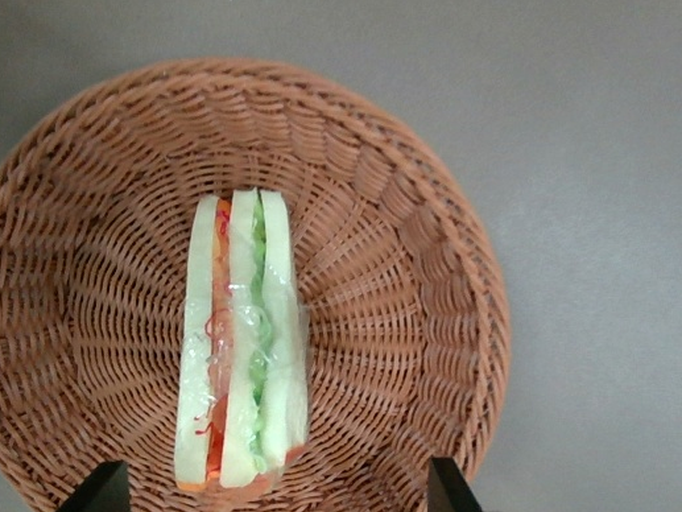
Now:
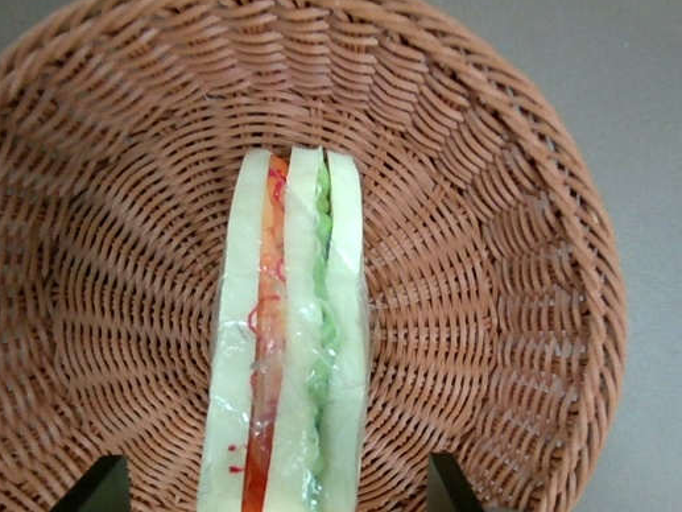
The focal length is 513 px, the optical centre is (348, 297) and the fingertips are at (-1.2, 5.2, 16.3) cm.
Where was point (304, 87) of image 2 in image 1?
[240, 141]
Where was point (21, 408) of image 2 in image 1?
[56, 418]
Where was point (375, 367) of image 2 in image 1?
[325, 354]
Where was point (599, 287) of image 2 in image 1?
[477, 271]
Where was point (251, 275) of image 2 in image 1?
[206, 294]
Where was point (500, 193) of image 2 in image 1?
[400, 205]
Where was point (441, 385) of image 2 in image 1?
[382, 363]
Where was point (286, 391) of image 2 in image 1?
[233, 375]
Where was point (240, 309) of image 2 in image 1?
[199, 320]
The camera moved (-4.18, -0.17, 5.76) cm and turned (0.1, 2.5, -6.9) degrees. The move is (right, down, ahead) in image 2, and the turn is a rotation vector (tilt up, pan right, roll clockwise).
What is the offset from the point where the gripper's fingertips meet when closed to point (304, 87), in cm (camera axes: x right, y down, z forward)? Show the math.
In image 1: (240, 141)
Lens distortion: small
Corrected for the turn = (240, 141) rotated by (-0.1, -2.5, 6.9) degrees = (236, 127)
Parallax in x = 236 - 304 = -68 px
Pixels from centre = 236 - 348 = -112 px
Depth = (focal length × move right - pixels from centre × move ahead) / parallax = (513 × (-4.18) - (-112) × 5.76) / (-68) = (-2144.34 - (-645.12)) / (-68) = -1499.22 / (-68) = 22.0 cm
Right of the camera = (x - centre x) × depth / focal length = (304 - 348) × 22.0 / 513 = -1.9 cm
Down from the camera = (y - centre y) × depth / focal length = (87 - 297) × 22.0 / 513 = -9.0 cm
Offset = (right, down, depth) - fingertips = (-1.9, -9.0, 22.0) - (-1.2, 5.2, 16.3) = (-0.7, -14.2, 5.7) cm
Would closing now pinch that exact spot? no
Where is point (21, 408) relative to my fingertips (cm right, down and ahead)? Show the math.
In image 1: (56, 418)
Lens distortion: small
Corrected for the turn = (56, 418) rotated by (-0.1, -2.5, 6.9) degrees = (13, 384)
Parallax in y = 384 - 408 = -24 px
Pixels from centre = 384 - 297 = 87 px
Depth = (focal length × move down - pixels from centre × move ahead) / parallax = (513 × (-0.17) - 87 × 5.76) / (-24) = (-87.21 - 501.12) / (-24) = -588.33 / (-24) = 24.5 cm
Right of the camera = (x - centre x) × depth / focal length = (21 - 348) × 24.5 / 513 = -15.6 cm
Down from the camera = (y - centre y) × depth / focal length = (408 - 297) × 24.5 / 513 = 5.3 cm
Offset = (right, down, depth) - fingertips = (-15.6, 5.3, 24.5) - (-1.2, 5.2, 16.3) = (-14.4, 0.1, 8.2) cm
Would closing now pinch that exact spot? no
